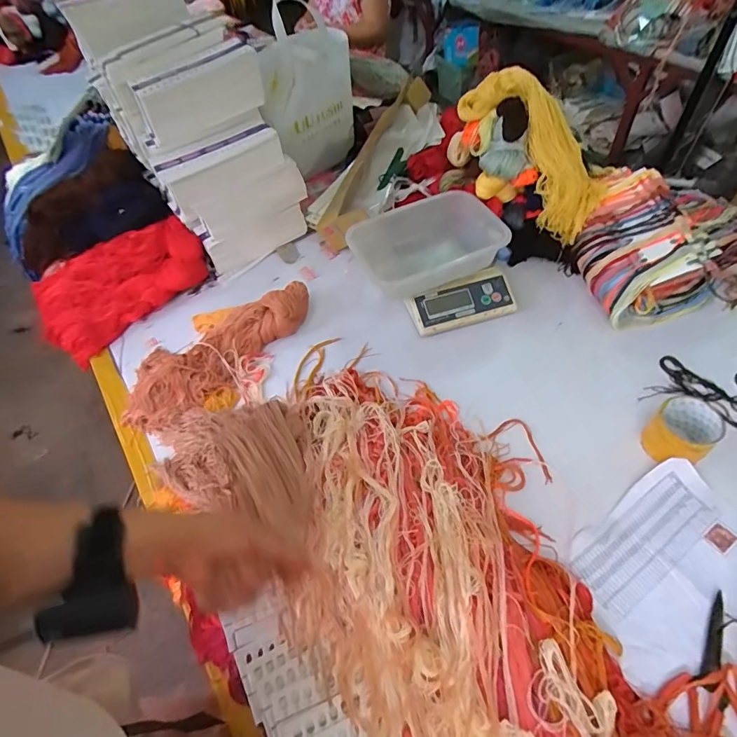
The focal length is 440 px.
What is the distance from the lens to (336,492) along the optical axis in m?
0.631

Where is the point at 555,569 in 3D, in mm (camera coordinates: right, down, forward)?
(249, 267, 584)

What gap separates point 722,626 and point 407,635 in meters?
0.392

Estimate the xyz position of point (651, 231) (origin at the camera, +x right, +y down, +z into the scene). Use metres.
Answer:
(0.528, -0.255, 0.819)

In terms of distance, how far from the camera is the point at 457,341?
837mm

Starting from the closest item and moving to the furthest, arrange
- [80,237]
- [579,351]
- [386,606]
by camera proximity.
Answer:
1. [386,606]
2. [579,351]
3. [80,237]

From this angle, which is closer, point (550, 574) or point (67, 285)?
point (550, 574)

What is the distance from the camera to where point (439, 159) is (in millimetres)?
1050

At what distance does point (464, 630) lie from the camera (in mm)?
510

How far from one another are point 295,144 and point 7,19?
1.720m

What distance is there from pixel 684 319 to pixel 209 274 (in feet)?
3.269

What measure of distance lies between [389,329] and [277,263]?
361 millimetres

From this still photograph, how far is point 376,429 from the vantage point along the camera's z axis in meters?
0.707

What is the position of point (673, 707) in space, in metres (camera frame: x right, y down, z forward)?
(0.346, 0.385, 0.498)

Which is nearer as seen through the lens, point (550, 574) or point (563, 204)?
point (550, 574)

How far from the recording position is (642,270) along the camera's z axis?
79.8 centimetres

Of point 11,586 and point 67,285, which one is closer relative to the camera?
point 11,586

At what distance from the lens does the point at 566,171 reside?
33.91 inches

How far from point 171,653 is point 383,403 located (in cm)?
107.0

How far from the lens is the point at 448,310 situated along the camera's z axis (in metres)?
0.862

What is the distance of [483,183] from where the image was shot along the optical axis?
36.15 inches

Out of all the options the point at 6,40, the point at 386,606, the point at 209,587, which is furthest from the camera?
the point at 6,40

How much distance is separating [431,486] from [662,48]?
2.334 metres
